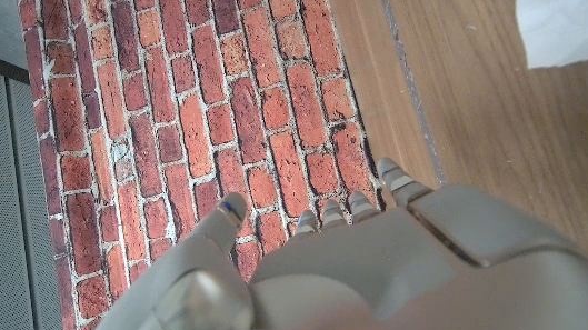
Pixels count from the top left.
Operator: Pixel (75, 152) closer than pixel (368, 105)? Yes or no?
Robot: No
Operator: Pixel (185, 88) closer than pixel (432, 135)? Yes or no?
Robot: No
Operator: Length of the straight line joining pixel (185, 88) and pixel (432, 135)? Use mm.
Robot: 560 millimetres
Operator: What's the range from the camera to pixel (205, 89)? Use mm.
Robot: 598 millimetres
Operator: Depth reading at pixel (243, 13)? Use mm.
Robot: 601 millimetres
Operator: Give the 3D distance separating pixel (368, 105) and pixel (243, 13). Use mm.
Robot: 377 millimetres
